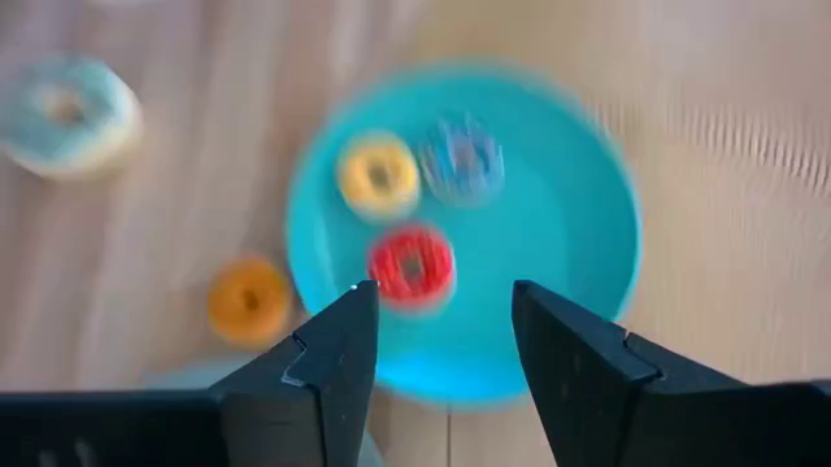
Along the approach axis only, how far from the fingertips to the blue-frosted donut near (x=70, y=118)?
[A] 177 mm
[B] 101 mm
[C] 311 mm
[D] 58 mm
A
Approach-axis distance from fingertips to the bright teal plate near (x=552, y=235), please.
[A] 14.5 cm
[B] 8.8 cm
A
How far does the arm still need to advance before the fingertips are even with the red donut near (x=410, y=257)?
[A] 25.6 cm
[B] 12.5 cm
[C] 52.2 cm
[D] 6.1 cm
B
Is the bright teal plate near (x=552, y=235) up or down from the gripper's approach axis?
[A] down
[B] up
A
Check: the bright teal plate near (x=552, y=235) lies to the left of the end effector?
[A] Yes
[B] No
B
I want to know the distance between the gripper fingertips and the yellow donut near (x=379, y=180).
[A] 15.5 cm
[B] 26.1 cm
A
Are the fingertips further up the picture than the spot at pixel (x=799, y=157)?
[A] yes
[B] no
B
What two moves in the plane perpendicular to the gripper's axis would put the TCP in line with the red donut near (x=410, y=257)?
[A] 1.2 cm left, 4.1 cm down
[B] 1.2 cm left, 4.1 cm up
A
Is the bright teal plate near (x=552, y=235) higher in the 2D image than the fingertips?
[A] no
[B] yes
B
